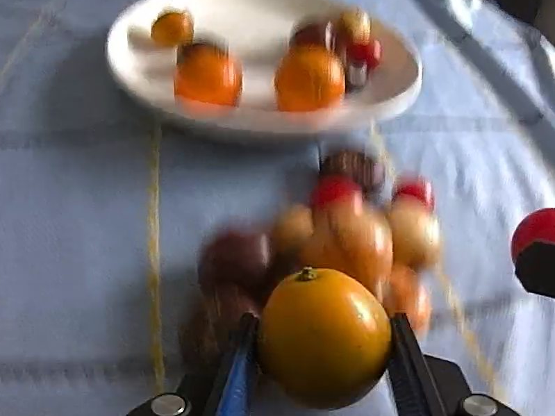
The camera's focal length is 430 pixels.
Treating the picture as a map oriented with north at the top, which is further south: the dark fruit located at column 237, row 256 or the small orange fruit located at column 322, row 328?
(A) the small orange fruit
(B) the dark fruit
(A)
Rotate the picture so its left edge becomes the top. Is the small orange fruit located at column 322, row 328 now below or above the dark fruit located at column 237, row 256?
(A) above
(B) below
(B)
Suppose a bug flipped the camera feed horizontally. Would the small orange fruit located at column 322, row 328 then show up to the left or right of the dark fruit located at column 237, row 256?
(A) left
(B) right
(A)
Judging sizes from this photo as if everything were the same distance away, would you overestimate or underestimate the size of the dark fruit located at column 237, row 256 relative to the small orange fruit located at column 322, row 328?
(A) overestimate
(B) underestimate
(B)
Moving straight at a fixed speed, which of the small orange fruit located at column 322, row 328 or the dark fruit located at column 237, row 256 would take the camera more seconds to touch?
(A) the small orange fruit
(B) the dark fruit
(B)
